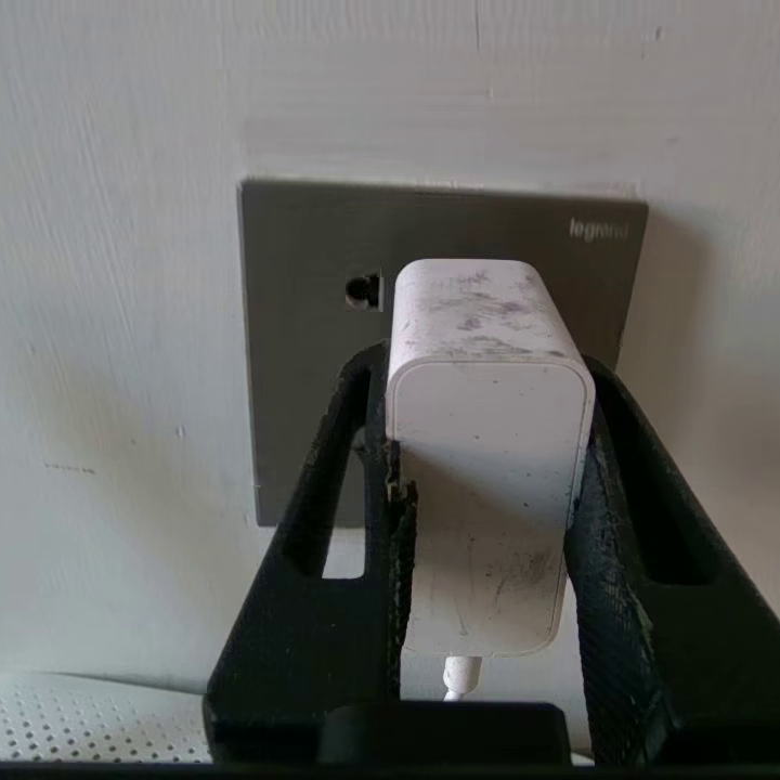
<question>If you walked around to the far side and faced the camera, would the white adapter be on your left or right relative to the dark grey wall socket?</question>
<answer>Left</answer>
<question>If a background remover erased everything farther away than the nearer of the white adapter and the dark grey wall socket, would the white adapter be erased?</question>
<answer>No</answer>
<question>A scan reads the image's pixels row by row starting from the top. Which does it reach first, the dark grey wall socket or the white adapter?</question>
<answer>The dark grey wall socket</answer>
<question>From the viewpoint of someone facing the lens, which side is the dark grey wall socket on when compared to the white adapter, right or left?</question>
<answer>Right</answer>
